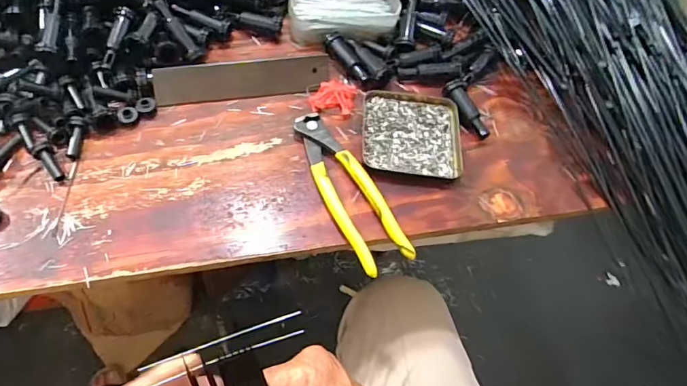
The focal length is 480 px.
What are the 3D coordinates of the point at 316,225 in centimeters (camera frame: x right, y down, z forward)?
(-2.6, 2.9, 42.7)

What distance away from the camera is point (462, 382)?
20.37 inches

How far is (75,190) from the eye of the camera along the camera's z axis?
399mm

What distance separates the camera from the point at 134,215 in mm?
396

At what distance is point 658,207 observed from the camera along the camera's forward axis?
18.03 inches

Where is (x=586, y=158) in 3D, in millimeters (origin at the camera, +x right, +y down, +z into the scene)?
(235, -34, 485)

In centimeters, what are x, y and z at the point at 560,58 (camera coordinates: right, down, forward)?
(22.1, -13.9, 50.6)

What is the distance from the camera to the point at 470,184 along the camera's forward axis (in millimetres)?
465

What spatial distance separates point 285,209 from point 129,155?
0.503 ft

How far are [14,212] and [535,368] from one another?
39.85 inches

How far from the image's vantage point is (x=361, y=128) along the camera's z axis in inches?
18.62

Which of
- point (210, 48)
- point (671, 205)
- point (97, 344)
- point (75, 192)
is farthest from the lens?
point (97, 344)

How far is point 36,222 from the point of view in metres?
0.380

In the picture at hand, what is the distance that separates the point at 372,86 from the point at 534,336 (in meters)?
0.815

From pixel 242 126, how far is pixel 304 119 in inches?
2.42

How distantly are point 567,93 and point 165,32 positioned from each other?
414mm

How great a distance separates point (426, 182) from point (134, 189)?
0.883 ft

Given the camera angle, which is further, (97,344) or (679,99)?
(97,344)

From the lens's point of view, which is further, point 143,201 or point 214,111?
point 214,111

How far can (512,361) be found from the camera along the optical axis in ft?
3.513

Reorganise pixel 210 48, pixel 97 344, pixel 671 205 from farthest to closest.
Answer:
pixel 97 344 → pixel 210 48 → pixel 671 205

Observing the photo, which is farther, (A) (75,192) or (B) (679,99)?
(B) (679,99)

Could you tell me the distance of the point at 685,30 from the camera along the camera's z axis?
49.5cm
